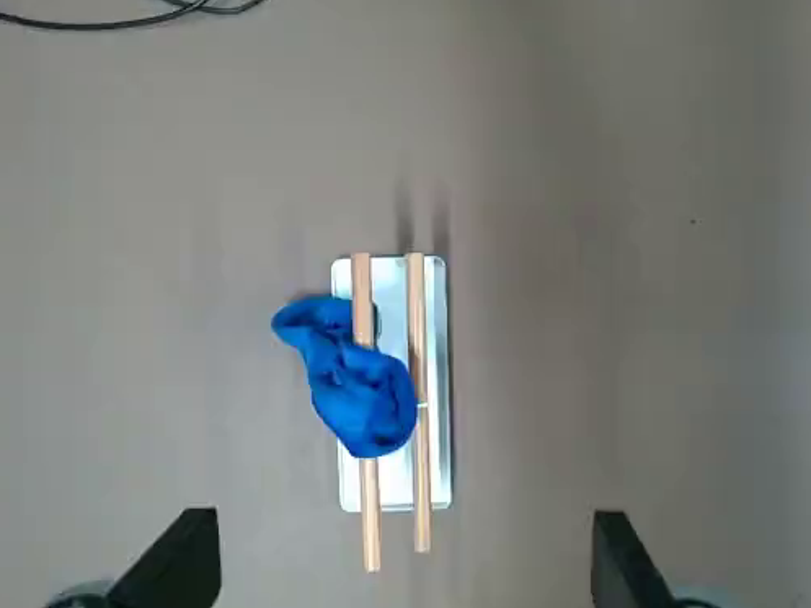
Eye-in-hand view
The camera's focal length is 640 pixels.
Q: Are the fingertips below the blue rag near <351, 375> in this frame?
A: yes
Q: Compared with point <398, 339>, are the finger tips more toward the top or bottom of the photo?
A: bottom
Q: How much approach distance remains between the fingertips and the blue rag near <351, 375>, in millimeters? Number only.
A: 300
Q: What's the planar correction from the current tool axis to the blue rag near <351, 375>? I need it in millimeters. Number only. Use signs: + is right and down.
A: [-63, 31]
